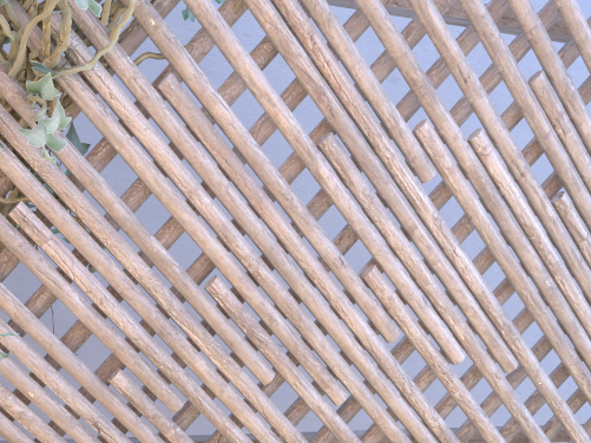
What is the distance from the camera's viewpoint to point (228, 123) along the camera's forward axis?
6.14 ft

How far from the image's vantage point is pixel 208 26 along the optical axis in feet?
6.13

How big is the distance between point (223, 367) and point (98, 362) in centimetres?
136

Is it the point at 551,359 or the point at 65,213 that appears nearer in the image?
the point at 65,213

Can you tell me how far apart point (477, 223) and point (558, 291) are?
0.24m

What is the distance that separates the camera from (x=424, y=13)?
2.01 meters

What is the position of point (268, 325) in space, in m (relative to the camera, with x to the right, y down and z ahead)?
(-0.05, 0.17, 1.90)

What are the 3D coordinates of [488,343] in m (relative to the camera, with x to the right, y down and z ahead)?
(0.39, 0.22, 2.07)

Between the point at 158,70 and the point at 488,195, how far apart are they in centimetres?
140

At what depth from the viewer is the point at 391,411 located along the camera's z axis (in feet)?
6.74

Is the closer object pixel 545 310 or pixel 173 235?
pixel 173 235

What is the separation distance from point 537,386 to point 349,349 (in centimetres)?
45

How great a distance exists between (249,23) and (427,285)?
4.74ft

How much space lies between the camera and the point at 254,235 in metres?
1.89

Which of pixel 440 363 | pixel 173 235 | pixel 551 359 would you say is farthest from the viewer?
pixel 551 359

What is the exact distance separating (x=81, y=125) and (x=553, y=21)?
146 cm

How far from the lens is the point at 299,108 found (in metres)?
3.30

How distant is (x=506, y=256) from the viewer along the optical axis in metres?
2.07

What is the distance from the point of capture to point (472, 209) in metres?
2.04

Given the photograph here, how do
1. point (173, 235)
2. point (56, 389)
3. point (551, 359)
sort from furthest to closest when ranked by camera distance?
point (551, 359) → point (173, 235) → point (56, 389)

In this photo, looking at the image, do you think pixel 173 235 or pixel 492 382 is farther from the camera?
pixel 492 382

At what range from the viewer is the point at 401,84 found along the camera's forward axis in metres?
3.38

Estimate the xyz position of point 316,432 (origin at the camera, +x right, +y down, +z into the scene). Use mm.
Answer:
(37, 390, 2013)
